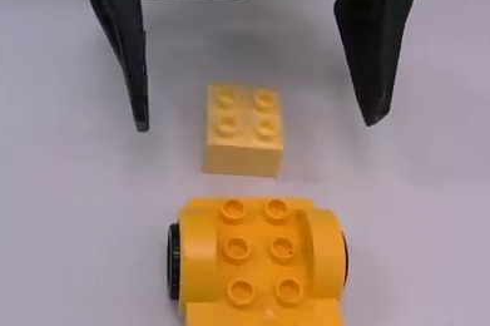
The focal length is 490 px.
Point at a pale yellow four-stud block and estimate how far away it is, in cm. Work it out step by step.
Position in the image: (242, 136)
Opposite edges: (242, 175), (247, 86)
Size in pixels = sqrt((247 - 242)**2 + (175 - 86)**2) = 89 px
True size ~ 4.0 cm
Depth = focal length * true size / size in pixels = 490 * 4.0 / 89 = 22.0 cm
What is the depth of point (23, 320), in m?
0.168
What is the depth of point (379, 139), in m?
0.243
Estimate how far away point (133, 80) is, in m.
0.169
